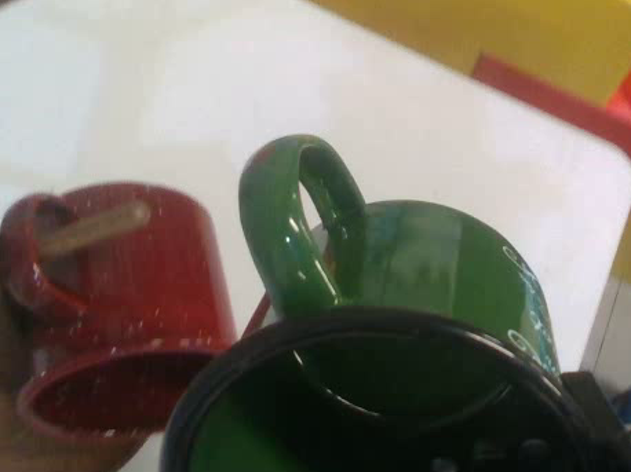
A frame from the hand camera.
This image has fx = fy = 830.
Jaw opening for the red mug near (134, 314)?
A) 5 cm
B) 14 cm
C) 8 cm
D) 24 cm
C) 8 cm
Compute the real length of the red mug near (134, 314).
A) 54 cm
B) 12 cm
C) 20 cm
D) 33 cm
B) 12 cm
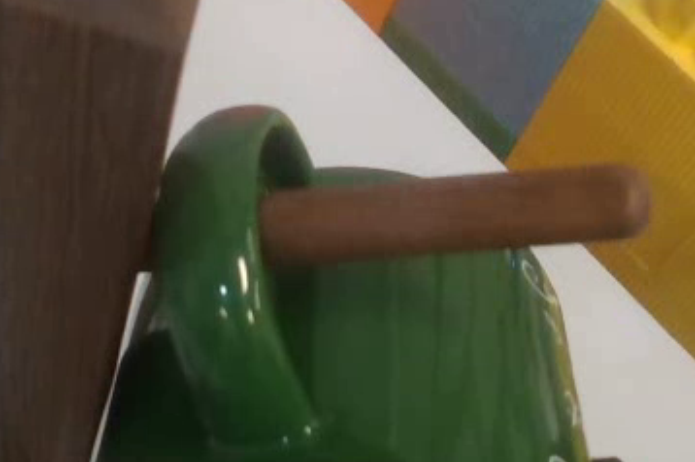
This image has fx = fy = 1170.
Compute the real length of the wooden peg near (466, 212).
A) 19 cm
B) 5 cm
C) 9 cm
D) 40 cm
B) 5 cm
